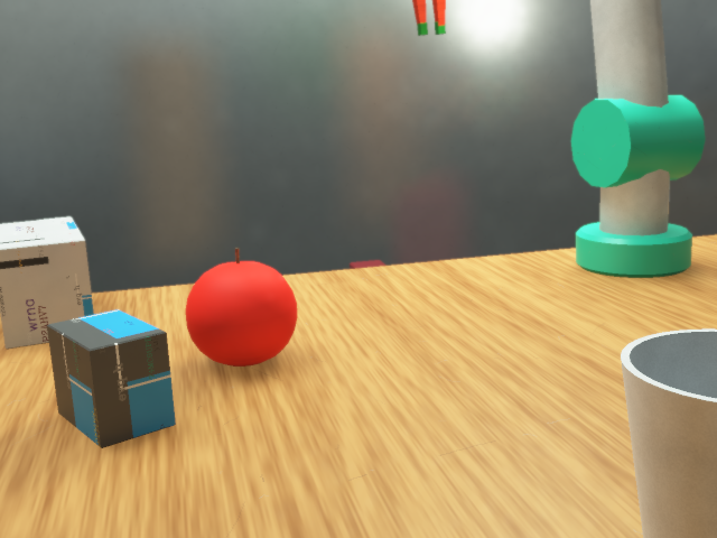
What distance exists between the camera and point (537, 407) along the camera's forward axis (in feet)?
1.495

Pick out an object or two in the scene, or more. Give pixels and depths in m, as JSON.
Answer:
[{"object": "box", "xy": [112, 376], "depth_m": 0.423}]

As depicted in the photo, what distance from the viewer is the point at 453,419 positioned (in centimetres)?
44.4

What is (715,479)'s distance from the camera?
0.259 meters

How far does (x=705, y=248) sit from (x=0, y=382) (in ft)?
2.195

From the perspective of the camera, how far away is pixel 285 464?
400 millimetres

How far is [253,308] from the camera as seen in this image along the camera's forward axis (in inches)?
20.03

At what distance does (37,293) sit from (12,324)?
2.9 cm

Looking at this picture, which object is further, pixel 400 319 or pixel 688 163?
pixel 688 163

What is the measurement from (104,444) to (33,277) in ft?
0.714

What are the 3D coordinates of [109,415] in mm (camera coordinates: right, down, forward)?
(-130, 76, 425)

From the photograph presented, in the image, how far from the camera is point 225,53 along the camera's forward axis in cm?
283.5

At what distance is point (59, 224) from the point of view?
26.70 inches

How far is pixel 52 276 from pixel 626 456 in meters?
0.421

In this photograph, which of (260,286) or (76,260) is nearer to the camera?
(260,286)

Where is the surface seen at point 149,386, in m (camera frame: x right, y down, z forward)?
(-0.112, 0.063, 0.438)

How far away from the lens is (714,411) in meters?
0.251

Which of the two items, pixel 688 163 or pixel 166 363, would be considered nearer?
pixel 166 363
